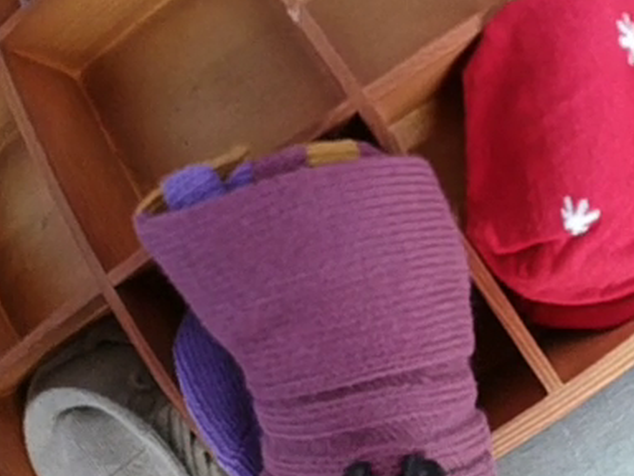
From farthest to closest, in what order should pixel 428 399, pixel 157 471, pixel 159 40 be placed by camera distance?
1. pixel 159 40
2. pixel 157 471
3. pixel 428 399

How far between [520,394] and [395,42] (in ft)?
0.374

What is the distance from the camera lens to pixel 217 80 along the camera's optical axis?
0.598ft

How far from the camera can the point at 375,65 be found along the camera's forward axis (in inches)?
6.76

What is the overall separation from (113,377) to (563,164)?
5.74 inches

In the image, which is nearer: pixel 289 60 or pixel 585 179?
pixel 585 179

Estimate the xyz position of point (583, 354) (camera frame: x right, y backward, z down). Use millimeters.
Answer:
(67, -128, 31)

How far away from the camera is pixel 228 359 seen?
137 millimetres

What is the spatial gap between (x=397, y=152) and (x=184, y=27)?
0.336 feet

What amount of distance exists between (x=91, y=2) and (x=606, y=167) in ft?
0.524

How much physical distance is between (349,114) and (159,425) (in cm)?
9.9

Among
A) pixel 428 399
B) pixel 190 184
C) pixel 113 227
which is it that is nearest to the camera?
pixel 428 399

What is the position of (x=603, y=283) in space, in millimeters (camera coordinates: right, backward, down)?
(71, -125, 12)

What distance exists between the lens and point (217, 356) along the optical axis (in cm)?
13.8

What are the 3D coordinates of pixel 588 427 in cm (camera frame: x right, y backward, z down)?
(9.1, -16.7, 6.6)

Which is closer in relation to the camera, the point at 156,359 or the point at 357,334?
the point at 357,334

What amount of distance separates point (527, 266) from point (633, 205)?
30mm

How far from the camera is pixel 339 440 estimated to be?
98 mm

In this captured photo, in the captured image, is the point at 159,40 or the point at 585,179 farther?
the point at 159,40

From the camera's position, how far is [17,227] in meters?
0.201

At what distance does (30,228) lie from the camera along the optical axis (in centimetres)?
20.0

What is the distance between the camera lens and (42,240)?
7.82 inches

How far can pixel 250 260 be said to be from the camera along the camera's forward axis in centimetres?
10.7
